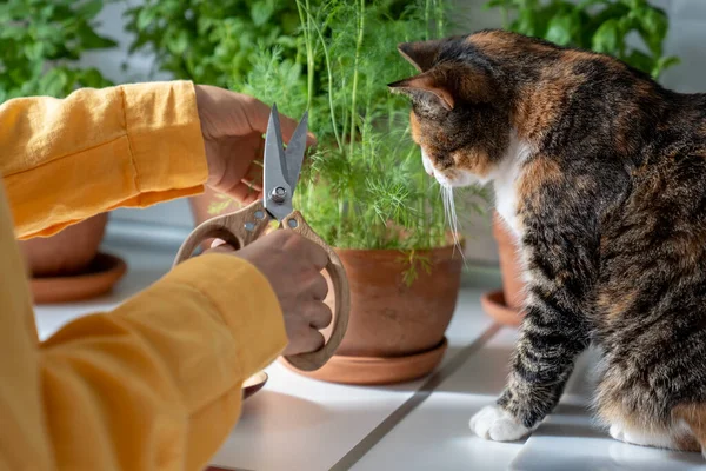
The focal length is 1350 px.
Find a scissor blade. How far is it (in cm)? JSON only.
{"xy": [275, 171], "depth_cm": 108.6}
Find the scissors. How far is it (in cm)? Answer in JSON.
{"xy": [287, 220], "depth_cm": 110.5}
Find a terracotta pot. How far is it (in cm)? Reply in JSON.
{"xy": [393, 316], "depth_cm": 124.2}
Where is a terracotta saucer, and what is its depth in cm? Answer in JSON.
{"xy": [377, 367], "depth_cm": 124.6}
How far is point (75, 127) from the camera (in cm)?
111.6
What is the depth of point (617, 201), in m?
1.13
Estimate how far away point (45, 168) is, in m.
1.11
